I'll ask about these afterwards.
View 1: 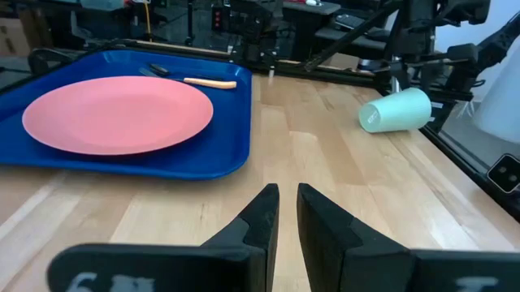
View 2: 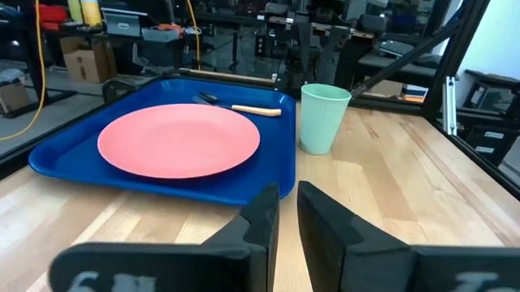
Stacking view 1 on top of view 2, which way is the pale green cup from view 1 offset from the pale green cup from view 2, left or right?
right

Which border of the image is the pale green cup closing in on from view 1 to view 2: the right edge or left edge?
left edge

